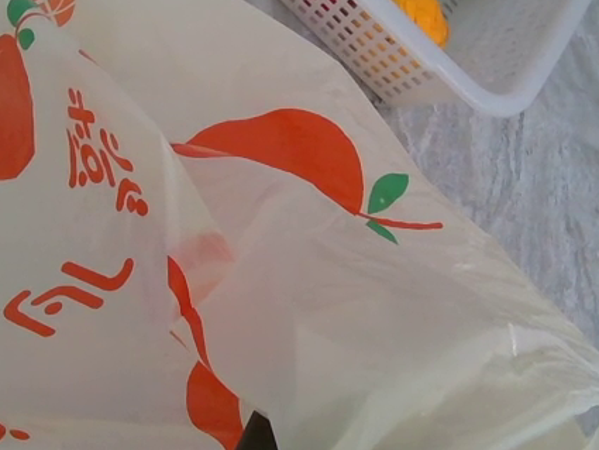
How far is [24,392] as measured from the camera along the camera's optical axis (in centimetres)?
25.1

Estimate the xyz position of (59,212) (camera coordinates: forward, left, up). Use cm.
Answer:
(26.1, 11.4, 0.6)

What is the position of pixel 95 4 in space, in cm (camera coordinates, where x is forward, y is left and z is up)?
(27.2, 10.3, 11.1)

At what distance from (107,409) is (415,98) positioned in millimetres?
259

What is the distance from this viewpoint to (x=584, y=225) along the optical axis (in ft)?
1.561

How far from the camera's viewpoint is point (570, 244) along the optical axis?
0.464 meters

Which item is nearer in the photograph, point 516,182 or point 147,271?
point 147,271

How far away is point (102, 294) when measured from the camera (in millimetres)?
262

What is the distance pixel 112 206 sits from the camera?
0.259 meters

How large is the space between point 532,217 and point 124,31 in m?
0.344

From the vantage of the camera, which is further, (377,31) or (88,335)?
(377,31)

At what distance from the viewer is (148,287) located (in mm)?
261

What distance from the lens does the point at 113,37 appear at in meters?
0.269

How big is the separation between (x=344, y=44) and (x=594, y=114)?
0.284 metres

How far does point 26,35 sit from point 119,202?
0.097 metres

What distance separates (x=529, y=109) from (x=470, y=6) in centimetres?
10.3

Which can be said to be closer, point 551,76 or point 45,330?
point 45,330

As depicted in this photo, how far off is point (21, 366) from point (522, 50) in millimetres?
337

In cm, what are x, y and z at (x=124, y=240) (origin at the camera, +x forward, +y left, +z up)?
(25.9, 8.2, -0.7)

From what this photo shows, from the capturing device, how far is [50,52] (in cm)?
26.2

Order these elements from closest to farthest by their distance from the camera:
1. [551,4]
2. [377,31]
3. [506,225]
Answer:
[377,31] → [551,4] → [506,225]

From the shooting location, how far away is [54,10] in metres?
0.271

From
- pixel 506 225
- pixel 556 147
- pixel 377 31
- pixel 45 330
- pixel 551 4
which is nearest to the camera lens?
pixel 45 330
